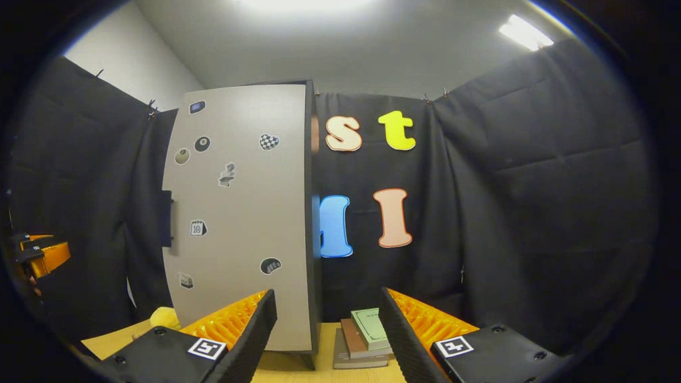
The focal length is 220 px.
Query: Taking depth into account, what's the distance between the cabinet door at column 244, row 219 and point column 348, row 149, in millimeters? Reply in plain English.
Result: Roughly 745 mm.
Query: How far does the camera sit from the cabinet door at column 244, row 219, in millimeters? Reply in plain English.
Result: About 437 mm.
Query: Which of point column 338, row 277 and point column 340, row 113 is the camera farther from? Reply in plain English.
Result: point column 340, row 113
